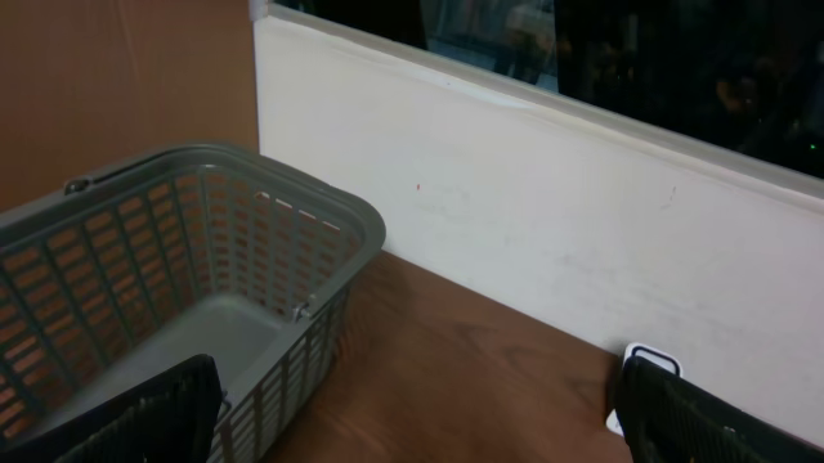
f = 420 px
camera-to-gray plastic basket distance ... 48 centimeters
